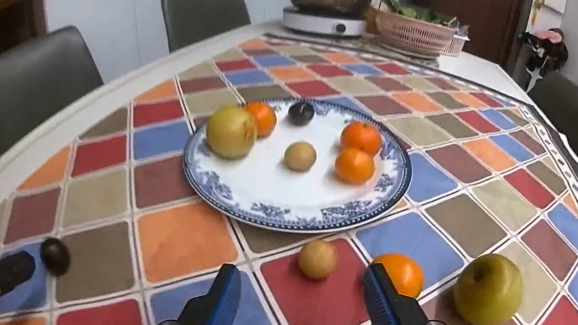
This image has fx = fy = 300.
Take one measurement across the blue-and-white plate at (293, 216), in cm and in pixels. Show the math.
Actual size ≈ 21.5 cm
Opposite edges: (182, 157), (413, 173)
Size in pixels = √((413 − 182)² + (173 − 157)²) = 232 px
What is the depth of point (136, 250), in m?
0.195
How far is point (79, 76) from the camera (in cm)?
62.5
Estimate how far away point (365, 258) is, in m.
0.210
